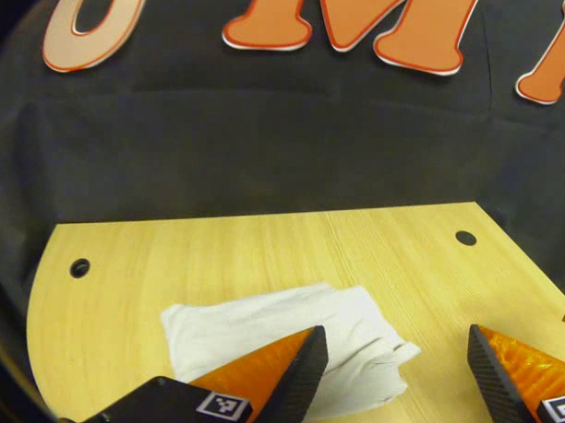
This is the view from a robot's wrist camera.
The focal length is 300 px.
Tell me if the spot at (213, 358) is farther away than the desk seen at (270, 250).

No

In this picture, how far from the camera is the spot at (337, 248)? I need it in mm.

612 mm

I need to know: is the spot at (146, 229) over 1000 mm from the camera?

No

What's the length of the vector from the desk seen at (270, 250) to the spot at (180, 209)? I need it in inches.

9.1 in

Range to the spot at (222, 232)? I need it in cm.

65.4 cm

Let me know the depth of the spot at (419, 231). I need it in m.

0.648 m

